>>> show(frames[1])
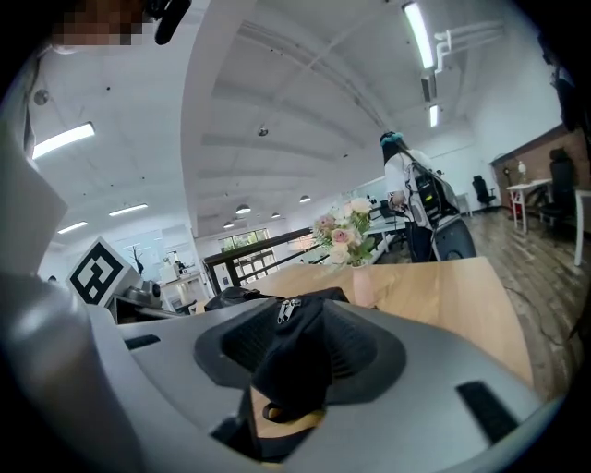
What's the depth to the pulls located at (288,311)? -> 0.16 m
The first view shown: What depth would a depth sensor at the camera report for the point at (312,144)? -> 4.04 m
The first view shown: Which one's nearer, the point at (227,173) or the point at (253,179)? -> the point at (227,173)
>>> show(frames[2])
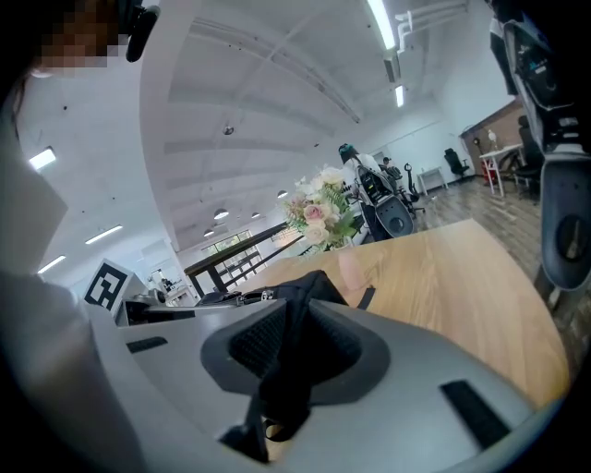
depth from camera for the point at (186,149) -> 2.48 m
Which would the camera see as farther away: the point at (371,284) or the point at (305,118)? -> the point at (305,118)
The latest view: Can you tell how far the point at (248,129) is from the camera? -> 2.96 m
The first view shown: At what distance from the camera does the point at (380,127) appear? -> 3.25 m
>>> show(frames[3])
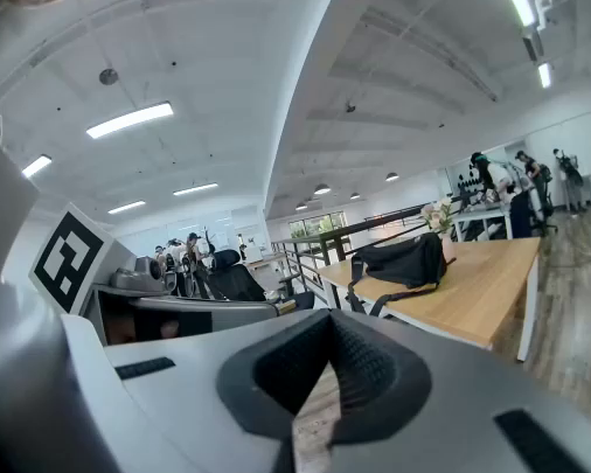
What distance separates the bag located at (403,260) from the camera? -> 0.62 m
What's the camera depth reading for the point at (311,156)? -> 5.16 m
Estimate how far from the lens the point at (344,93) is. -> 2.83 m
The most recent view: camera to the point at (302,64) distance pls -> 0.87 m
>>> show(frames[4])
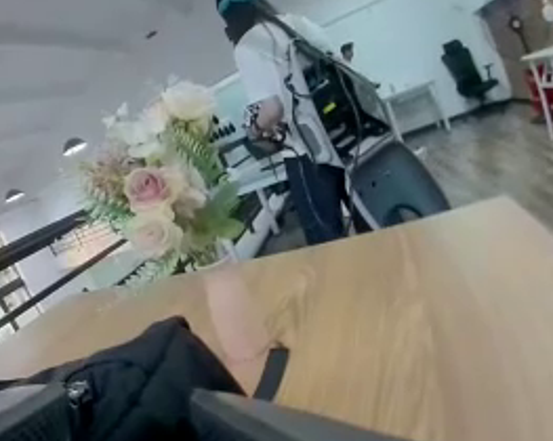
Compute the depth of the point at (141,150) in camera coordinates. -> 0.23 m
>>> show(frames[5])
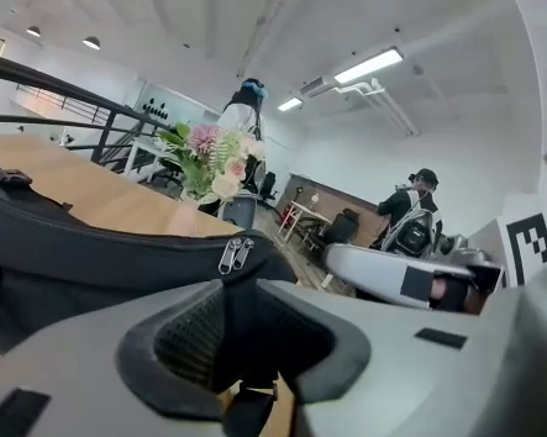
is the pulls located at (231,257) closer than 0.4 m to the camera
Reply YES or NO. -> YES
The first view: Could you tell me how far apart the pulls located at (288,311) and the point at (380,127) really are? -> 5.20 m
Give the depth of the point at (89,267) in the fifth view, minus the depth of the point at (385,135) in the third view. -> -4.40 m
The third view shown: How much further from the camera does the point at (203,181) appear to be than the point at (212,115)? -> 2.36 m
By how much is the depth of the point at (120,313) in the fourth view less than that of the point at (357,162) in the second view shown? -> 0.75 m
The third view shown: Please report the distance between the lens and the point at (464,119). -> 3.26 m
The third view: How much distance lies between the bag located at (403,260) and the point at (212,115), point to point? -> 3.91 m
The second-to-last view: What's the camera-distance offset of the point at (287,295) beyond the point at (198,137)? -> 0.24 m
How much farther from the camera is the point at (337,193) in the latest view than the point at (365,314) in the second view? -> 3.88 m
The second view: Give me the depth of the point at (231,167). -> 4.12 m
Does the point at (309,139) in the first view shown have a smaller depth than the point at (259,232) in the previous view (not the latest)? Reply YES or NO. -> NO
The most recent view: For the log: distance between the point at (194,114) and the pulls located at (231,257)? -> 6.53 m
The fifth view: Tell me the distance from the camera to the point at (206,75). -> 4.29 m
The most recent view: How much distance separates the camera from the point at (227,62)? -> 3.96 m
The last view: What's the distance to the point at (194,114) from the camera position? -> 5.12 m
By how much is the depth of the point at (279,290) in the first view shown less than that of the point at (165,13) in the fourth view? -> 3.90 m
